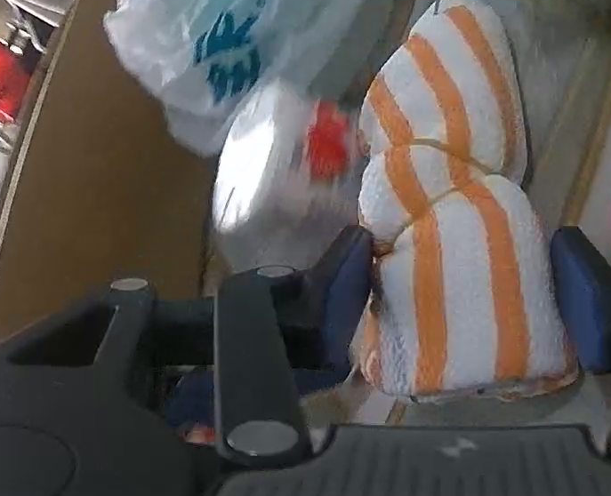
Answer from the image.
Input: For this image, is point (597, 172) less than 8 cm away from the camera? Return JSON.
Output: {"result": false}
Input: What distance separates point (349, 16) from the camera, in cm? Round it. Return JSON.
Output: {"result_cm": 25}
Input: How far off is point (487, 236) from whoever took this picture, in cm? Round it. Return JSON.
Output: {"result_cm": 13}
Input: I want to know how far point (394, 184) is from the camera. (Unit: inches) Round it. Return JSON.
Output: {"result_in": 6}
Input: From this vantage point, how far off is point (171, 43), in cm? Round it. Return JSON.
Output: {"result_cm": 29}
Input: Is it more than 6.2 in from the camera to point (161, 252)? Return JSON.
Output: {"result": true}
